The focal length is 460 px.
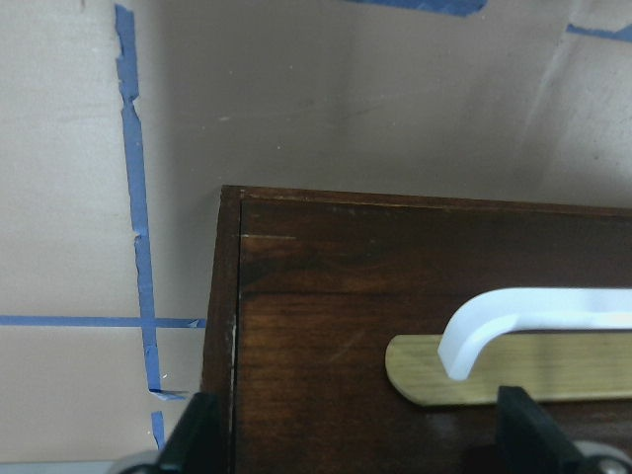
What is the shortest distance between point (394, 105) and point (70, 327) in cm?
27.6

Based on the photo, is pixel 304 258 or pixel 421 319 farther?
pixel 304 258

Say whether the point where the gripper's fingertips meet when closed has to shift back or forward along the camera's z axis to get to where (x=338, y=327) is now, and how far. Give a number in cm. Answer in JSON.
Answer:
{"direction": "forward", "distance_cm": 3.6}

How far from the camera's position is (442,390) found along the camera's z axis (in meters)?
0.175

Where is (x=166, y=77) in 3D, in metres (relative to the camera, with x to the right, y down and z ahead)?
(-0.081, -0.086, 0.244)

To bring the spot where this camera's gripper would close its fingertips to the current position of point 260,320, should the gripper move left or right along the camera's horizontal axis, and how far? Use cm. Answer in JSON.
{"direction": "left", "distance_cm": 3.7}

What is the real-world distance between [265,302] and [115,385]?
244 millimetres

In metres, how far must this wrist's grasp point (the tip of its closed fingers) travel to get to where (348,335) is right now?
0.037

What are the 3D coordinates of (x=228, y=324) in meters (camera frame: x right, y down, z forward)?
(-0.037, 0.035, 0.189)

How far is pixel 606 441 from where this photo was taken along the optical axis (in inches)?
6.71

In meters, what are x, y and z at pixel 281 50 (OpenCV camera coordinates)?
(-0.019, -0.100, 0.243)

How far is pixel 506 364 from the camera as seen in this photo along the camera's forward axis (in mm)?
186

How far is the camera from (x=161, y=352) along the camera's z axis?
36.1cm

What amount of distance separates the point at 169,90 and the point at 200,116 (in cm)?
2.1

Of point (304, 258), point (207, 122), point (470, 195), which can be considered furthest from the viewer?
point (470, 195)

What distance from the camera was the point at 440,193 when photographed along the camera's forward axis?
1.003 ft

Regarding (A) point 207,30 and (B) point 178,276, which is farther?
(B) point 178,276

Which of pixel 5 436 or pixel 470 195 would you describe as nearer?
pixel 470 195

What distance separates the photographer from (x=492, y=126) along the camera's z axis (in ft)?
0.927

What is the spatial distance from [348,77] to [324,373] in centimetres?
16.3

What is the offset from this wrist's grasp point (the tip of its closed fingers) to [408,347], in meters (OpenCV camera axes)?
(0.025, -0.013, 0.030)

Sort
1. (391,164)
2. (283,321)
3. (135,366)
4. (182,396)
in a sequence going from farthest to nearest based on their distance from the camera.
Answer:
1. (182,396)
2. (135,366)
3. (391,164)
4. (283,321)

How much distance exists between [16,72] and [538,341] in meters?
0.283

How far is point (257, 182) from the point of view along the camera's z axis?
286mm

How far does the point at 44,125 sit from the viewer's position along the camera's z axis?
0.250 m

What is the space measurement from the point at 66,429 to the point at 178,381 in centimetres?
11.6

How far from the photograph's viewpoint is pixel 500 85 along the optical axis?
0.268 metres
